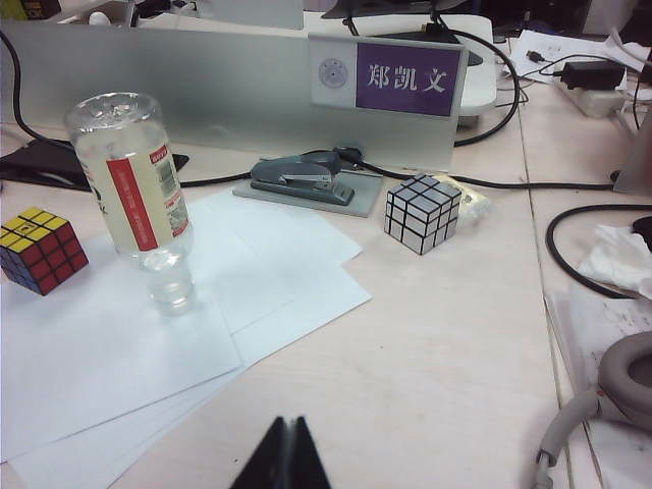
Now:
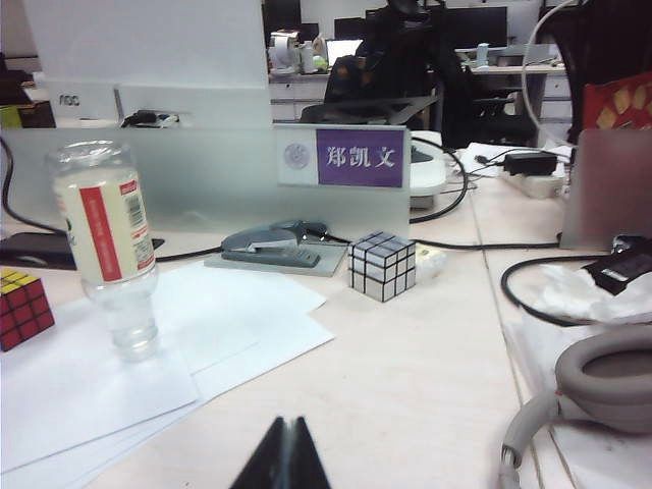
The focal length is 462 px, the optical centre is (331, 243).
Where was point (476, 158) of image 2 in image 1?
[528, 54]
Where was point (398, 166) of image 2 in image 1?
[449, 92]
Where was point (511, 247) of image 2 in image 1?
[561, 186]
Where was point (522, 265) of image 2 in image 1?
[570, 213]
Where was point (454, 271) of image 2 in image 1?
[497, 218]
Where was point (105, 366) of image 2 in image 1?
[145, 318]
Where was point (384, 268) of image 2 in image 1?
[426, 223]
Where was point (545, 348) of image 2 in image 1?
[588, 328]
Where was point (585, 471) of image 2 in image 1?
[614, 472]
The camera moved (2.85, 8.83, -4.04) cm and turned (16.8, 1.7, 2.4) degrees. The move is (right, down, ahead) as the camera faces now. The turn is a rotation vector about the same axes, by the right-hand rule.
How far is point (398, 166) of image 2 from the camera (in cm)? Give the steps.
Same point in image 1: (449, 92)
Lens distortion: small
Corrected for the turn = (449, 92) rotated by (-16.8, -1.7, -2.4) degrees = (426, 229)
Shift in y = 229 − 166 = 63 px
Pixels from centre = 229 − 243 = -14 px
Depth = (focal length × move down − pixels from centre × move ahead) / shift = (462 × 8.83 − (-14) × (-4.04)) / 63 = (4079.46 − 56.56) / 63 = 4022.9 / 63 = 63.9 cm
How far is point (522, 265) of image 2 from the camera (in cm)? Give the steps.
Same point in image 1: (570, 213)
Lens distortion: small
Corrected for the turn = (570, 213) rotated by (-16.8, -1.7, -2.4) degrees = (559, 340)
Shift in y = 340 − 265 = 75 px
Pixels from centre = 340 − 243 = 97 px
Depth = (focal length × move down − pixels from centre × move ahead) / shift = (462 × 8.83 − 97 × (-4.04)) / 75 = (4079.46 − (-391.88)) / 75 = 4471.34 / 75 = 59.6 cm
